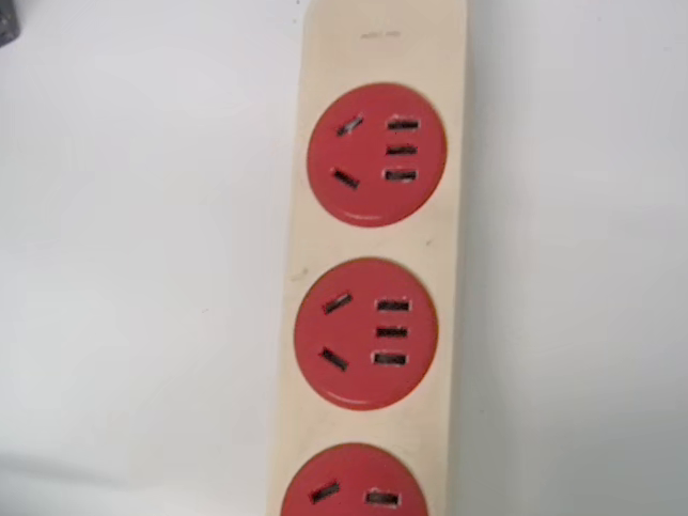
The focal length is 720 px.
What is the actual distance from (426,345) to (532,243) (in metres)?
0.05

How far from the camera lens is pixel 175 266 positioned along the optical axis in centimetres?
23.2

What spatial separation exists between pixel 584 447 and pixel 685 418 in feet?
0.09

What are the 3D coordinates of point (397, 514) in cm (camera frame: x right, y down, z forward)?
(1.3, 5.8, 16.8)

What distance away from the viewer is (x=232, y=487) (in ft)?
0.68

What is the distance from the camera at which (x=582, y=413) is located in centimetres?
19.5

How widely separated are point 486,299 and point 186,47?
0.13m

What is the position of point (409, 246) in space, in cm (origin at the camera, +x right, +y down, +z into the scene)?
(1.7, -0.2, 18.9)

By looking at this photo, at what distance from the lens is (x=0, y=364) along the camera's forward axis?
0.23 meters

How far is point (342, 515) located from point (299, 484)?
0.043 feet

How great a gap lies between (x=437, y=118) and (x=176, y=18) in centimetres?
10.9

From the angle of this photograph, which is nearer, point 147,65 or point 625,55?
point 625,55

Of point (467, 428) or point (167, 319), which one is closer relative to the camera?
point (467, 428)

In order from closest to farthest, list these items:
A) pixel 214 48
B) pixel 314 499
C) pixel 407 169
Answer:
pixel 314 499
pixel 407 169
pixel 214 48

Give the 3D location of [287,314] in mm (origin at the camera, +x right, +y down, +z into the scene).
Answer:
(-15, 15, 191)

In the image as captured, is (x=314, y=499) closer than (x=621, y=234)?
Yes

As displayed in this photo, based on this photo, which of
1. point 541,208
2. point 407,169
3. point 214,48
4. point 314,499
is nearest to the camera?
point 314,499

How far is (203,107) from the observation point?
247 millimetres

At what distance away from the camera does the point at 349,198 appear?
0.638 ft

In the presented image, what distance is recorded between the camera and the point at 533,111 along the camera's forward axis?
8.83 inches

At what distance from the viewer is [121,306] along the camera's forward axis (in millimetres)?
232

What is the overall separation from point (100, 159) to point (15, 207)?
34 mm

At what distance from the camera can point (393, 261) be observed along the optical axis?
188mm
